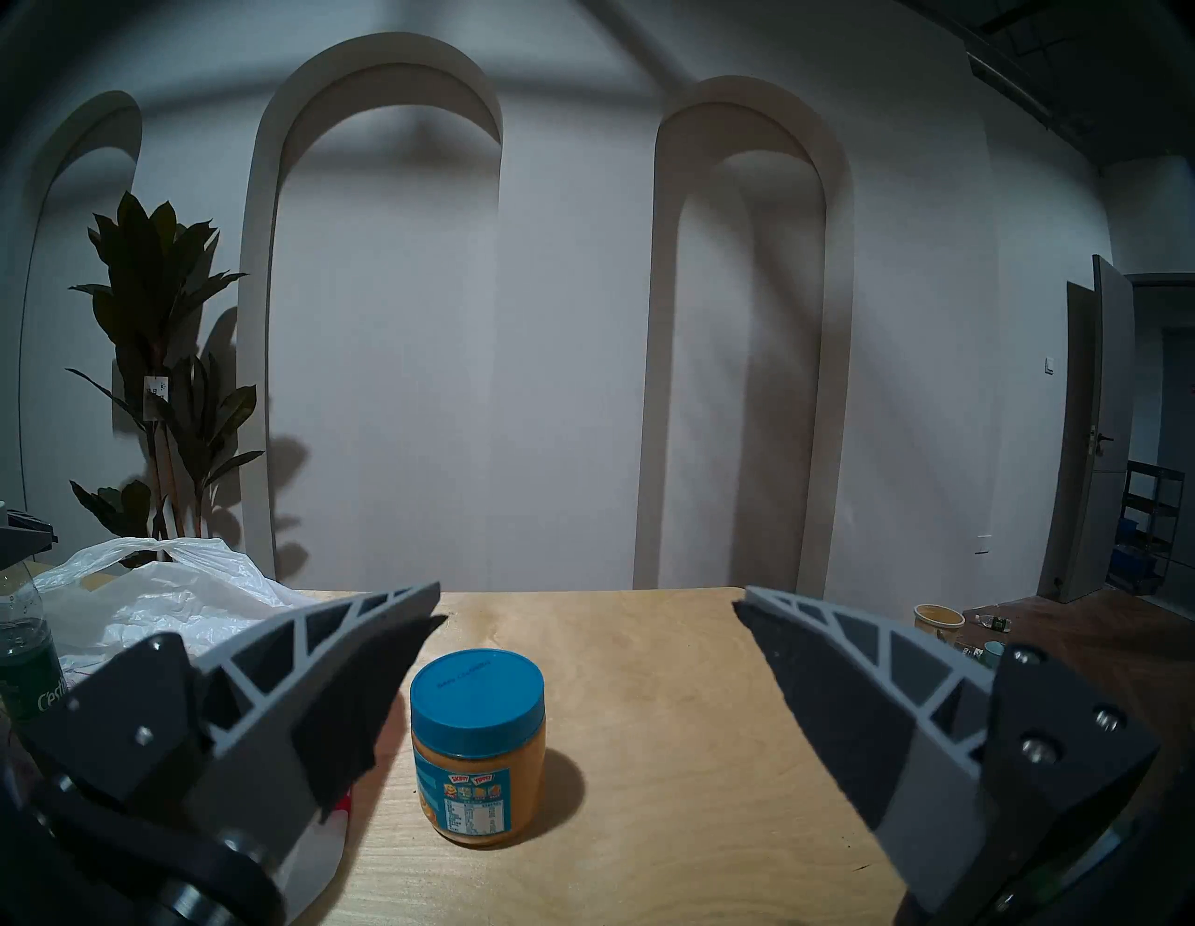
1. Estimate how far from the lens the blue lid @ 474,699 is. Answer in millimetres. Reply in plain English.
The distance from the camera to the blue lid @ 474,699 is 231 mm.
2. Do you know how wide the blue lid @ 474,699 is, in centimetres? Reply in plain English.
A gripper closing on the blue lid @ 474,699 needs an opening of about 7.0 cm.
